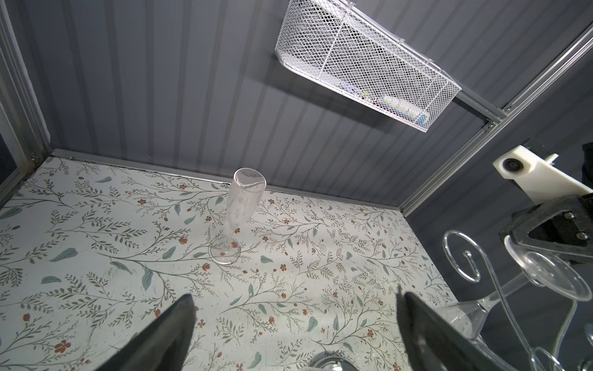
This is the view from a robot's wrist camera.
viewer distance to the spot at pixel (430,32) = 0.476m
the spot at pixel (402,32) depth from viewpoint = 0.465m
which nearer the spot at pixel (535,186) vs the spot at pixel (258,266) = the spot at pixel (535,186)
line length the spot at pixel (258,266) to the spot at pixel (535,186) = 0.477m
the spot at pixel (362,334) distance to camera = 0.469m
distance camera to the spot at pixel (306,69) = 0.355m
